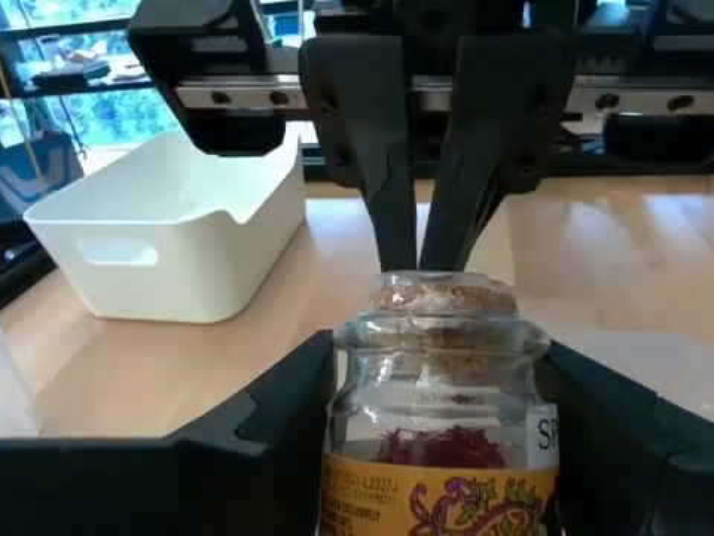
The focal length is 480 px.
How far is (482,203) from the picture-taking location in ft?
0.457

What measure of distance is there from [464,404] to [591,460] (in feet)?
0.071

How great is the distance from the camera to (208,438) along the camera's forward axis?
6.1 cm

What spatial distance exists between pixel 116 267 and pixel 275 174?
0.184 meters

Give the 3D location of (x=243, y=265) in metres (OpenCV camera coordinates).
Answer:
(-0.075, -0.001, 0.323)

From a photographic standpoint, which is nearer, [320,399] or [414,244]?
[320,399]

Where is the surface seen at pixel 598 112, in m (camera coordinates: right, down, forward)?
(0.075, -0.048, 0.145)

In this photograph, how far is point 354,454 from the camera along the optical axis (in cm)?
7.3

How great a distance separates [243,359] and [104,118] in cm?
319.9

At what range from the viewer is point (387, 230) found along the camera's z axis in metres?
0.122

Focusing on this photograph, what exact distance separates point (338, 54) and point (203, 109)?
7.0 centimetres

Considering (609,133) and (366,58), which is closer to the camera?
(366,58)

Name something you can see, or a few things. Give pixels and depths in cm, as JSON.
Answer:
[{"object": "tan-topped spice jar", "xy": [442, 402], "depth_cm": 7.2}]

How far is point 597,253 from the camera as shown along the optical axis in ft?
1.139

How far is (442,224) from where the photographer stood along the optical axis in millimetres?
119

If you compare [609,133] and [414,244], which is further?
[609,133]

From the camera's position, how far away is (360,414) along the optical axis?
2.95 inches

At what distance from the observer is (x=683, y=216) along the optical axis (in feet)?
1.233
